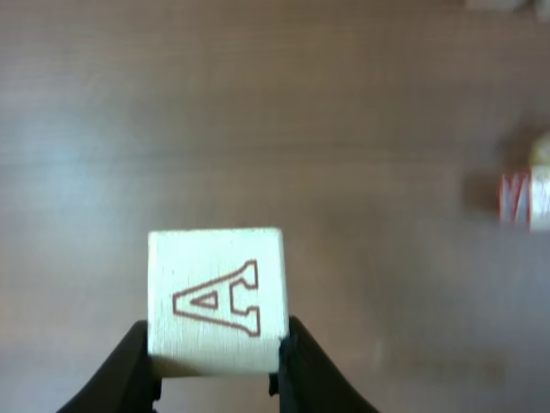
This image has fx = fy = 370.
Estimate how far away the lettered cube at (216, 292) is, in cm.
8.2
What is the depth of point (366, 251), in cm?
26.5
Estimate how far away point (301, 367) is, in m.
0.069
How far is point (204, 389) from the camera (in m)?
0.278
